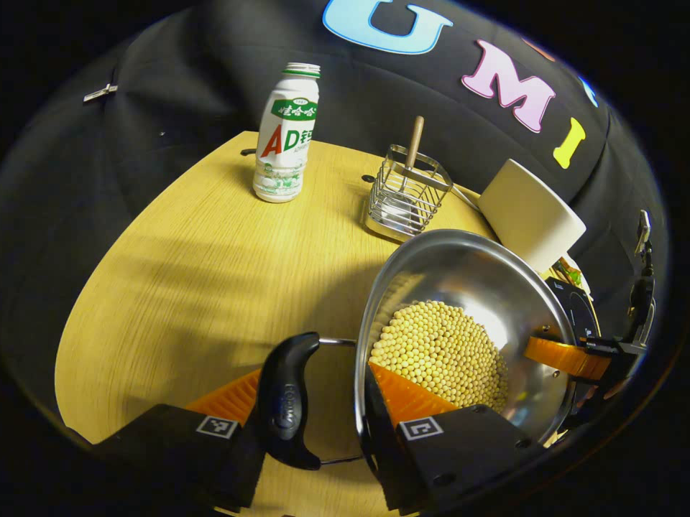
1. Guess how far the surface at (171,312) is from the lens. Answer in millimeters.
137 millimeters
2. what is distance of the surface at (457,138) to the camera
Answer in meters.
0.540 meters
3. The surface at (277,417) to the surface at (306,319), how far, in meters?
0.110 meters
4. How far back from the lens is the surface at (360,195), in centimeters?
34.1 centimeters
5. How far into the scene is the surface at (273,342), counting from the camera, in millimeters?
154 millimeters
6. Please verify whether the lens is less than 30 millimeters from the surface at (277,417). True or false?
false
